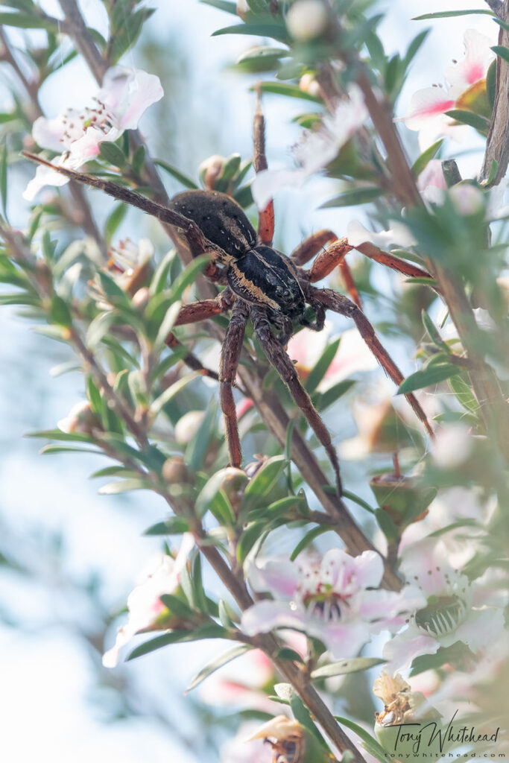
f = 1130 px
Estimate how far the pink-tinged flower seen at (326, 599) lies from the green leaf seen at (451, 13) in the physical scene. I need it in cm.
Approximately 5 cm.
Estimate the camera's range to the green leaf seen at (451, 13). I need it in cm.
Around 10 cm.
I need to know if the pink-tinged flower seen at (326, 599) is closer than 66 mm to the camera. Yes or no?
no
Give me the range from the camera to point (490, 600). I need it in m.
Its depth is about 0.10 m.
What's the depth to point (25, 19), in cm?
About 12 cm.
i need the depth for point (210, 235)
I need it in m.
Its depth is about 0.15 m.
